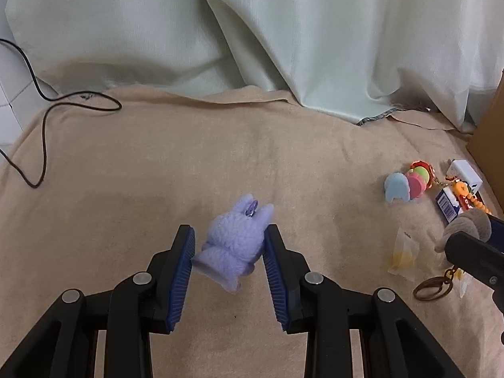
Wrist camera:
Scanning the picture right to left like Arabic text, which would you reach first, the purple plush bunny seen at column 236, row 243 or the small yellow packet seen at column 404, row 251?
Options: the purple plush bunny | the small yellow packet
the small yellow packet

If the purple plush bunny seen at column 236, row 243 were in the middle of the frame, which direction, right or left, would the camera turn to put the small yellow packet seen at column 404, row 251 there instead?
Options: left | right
right

